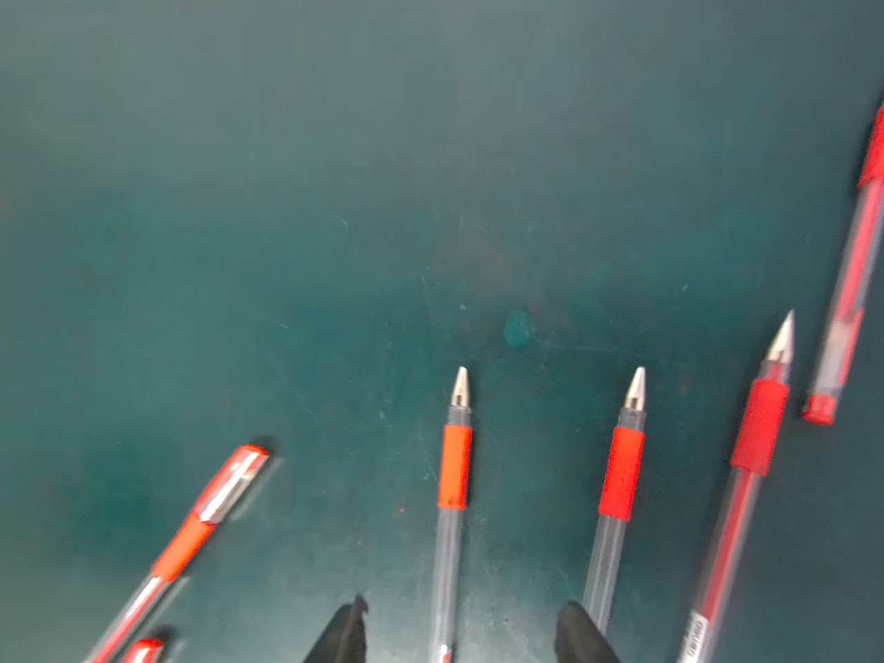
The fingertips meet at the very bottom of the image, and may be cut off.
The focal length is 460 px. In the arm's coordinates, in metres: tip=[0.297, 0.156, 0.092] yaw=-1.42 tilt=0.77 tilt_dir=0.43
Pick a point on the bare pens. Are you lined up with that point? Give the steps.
Bare pens: pixel (454, 469)
Going straight down, the gripper lands at: (513, 578)
Gap right in the picture: about -0.022 m
Gap up in the picture: about 0.037 m
Picture right, in the arm's axes = (cos(yaw), sin(yaw)) = (cos(-1.42), sin(-1.42)) = (0.150, -0.989)
Picture up, in the arm's axes = (-sin(yaw), cos(yaw)) = (0.989, 0.150)
Move = gap right * picture right + gap up * picture up = -0.022 * (0.150, -0.989) + 0.037 * (0.989, 0.150) = (0.033, 0.027) m
Target = tip + move = (0.297, 0.156) + (0.033, 0.027) = (0.330, 0.183) m
Distance to move = sqrt(0.033^2 + 0.027^2) = 0.043 m
Lined up (within 0.02 m)? 0.043 >= 0.02, so no
